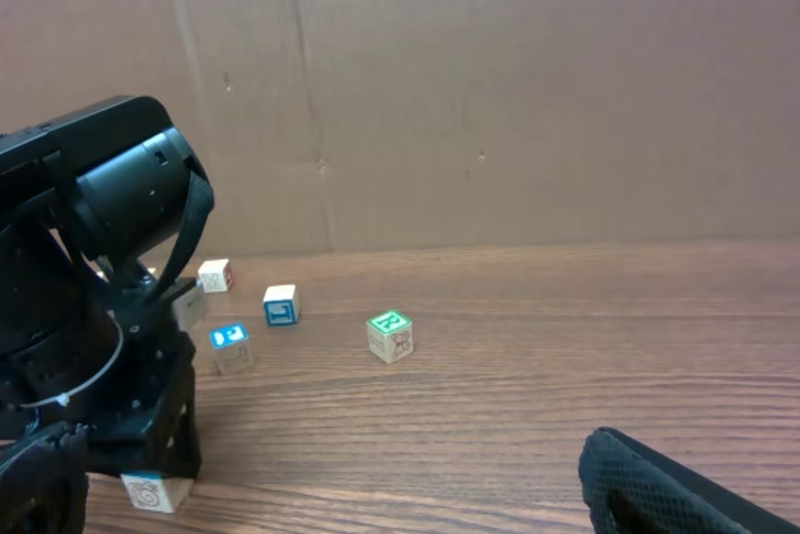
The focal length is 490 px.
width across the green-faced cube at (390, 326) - 3.8 centimetres
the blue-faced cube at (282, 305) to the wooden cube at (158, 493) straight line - 22.3 centimetres
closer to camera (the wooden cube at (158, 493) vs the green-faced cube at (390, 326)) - The wooden cube
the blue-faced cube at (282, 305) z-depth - 48.8 centimetres
